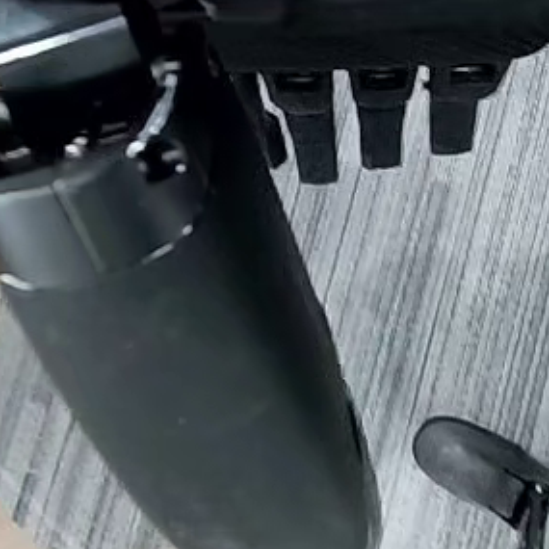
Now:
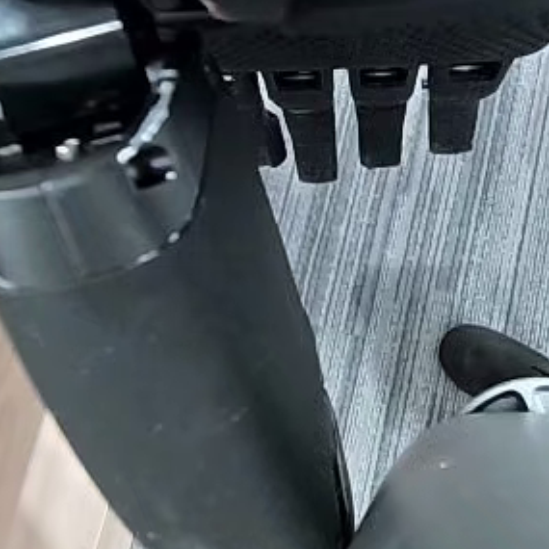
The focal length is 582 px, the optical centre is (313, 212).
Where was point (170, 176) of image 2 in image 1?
moved
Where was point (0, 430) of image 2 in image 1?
out of view
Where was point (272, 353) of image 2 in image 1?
on the gripper
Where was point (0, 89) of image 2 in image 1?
on the gripper
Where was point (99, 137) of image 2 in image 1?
on the gripper
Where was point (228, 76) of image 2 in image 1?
on the gripper
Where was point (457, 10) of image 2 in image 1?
on the gripper
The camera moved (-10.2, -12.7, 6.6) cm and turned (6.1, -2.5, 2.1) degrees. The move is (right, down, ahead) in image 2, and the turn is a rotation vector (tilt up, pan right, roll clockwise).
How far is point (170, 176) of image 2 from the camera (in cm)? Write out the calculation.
In image 1: it moved, so can't triangulate
Depth ≈ 5.9 cm
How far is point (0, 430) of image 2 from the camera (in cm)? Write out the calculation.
In image 1: out of view, so can't triangulate
Depth ≈ 44.4 cm
